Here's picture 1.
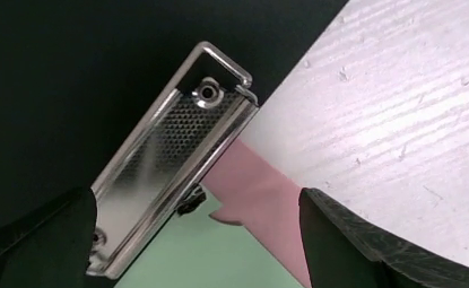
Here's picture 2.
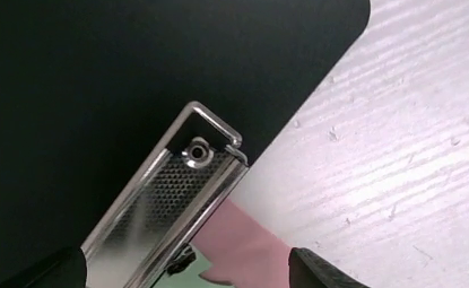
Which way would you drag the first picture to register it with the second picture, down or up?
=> down
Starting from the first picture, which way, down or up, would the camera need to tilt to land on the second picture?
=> up
